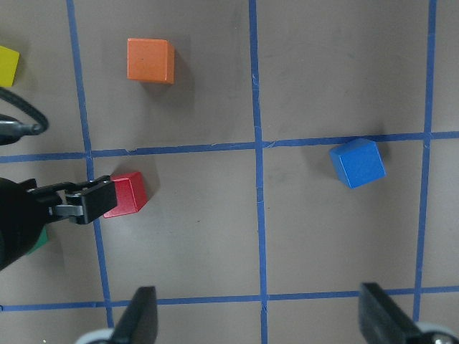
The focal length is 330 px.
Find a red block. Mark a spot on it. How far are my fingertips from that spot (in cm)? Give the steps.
Where the fingertips would meet: at (255, 292), depth ≈ 16.0 cm
Red block: at (131, 195), depth ≈ 43.7 cm
Ahead = object depth - fingertip depth = 43.7 - 16.0 = 27.7 cm
Right of the fingertips ≈ -14.2 cm
Down from the fingertips ≈ -2.7 cm
Distance = √(ahead² + right² + down²) = √(27.7² + (-14.2)² + (-2.7)²) = 31.2 cm
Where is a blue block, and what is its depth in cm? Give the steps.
Pixel: (357, 163)
Edge pixels: (350, 142), (365, 183)
Span in the image = √((365 - 350)² + (183 - 142)²) = 44 px
Physical span ≈ 6.0 cm
Distance from the camera = focal length × physical span / span in the image = 330 × 6.0 / 44 = 45.0 cm
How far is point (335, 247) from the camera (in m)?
0.499
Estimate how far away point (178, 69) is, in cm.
45.5
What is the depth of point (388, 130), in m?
0.465
